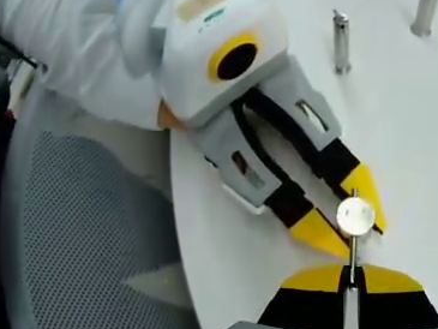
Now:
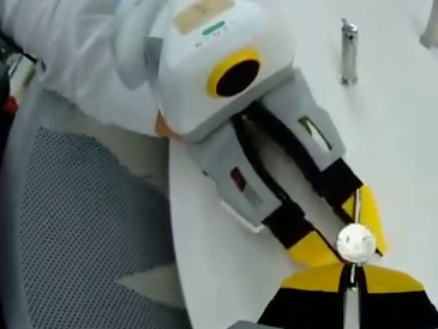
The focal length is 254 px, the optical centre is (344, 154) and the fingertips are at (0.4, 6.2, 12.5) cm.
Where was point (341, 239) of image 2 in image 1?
[341, 213]
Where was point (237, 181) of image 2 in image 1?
[238, 164]
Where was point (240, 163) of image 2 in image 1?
[241, 147]
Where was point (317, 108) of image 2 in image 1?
[313, 92]
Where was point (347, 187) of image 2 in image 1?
[344, 167]
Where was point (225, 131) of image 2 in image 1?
[225, 117]
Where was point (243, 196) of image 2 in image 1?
[244, 178]
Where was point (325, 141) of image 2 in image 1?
[322, 122]
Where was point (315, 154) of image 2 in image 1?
[312, 135]
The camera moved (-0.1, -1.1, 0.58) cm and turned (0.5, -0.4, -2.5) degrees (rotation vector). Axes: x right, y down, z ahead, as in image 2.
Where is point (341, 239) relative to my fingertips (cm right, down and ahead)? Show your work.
Match in image 1: (341, 213)
Lens distortion: too large to triangulate
Estimated depth ≈ 12.2 cm
Right of the camera ≈ -0.1 cm
Down from the camera ≈ 4.3 cm
Offset = (right, down, depth) − fingertips = (-0.1, 4.3, 12.2) − (0.4, 6.2, 12.5) = (-0.5, -1.9, -0.3) cm
Between the fingers? no
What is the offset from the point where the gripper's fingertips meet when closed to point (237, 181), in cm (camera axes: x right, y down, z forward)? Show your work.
Match in image 1: (238, 164)
Lens distortion: too large to triangulate
Estimated depth ≈ 13.7 cm
Right of the camera ≈ -6.2 cm
Down from the camera ≈ 1.6 cm
Offset = (right, down, depth) − fingertips = (-6.2, 1.6, 13.7) − (0.4, 6.2, 12.5) = (-6.6, -4.6, 1.2) cm
Between the fingers? no
